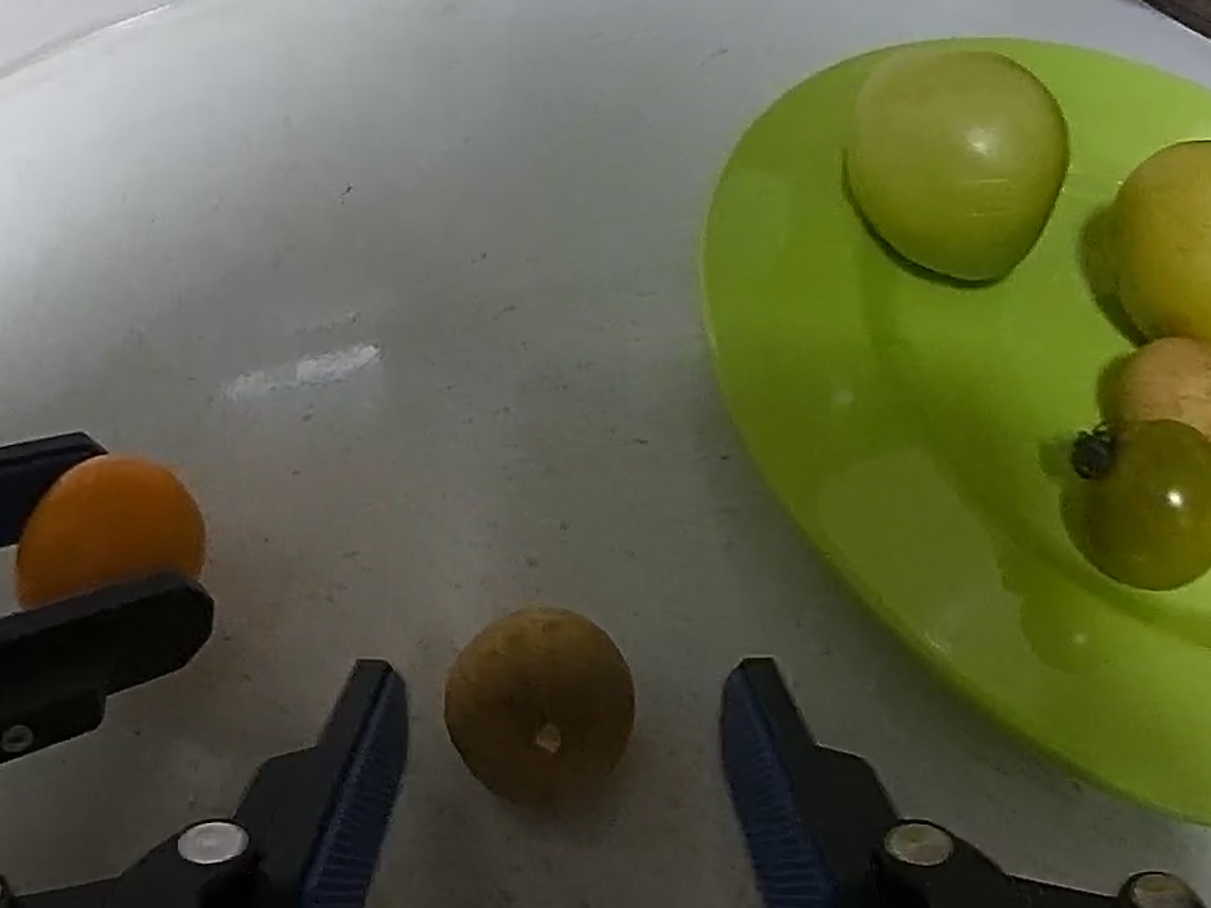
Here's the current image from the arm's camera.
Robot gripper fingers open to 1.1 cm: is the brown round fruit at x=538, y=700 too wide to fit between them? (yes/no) yes
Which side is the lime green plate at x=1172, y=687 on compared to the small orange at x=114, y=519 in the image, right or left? right
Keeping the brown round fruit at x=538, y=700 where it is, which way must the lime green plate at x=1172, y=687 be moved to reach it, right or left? left
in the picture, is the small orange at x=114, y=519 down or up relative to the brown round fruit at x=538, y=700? up
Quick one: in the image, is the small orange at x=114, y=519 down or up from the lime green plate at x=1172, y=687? up
